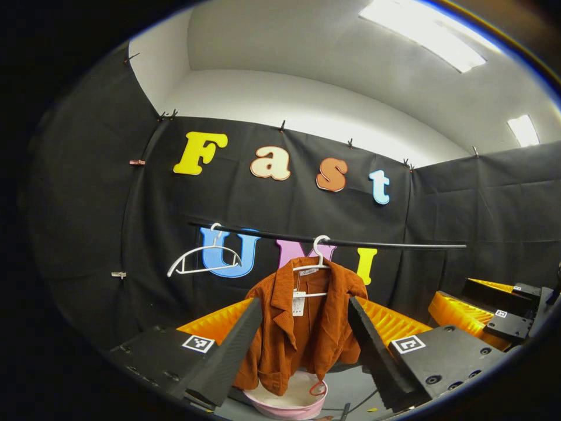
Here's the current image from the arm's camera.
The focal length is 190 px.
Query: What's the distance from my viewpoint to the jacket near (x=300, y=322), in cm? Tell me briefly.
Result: Estimated at 46.5 cm.
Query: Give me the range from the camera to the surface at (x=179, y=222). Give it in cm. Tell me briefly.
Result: About 94.5 cm.
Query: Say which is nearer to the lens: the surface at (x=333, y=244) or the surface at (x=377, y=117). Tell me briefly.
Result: The surface at (x=333, y=244) is in front.
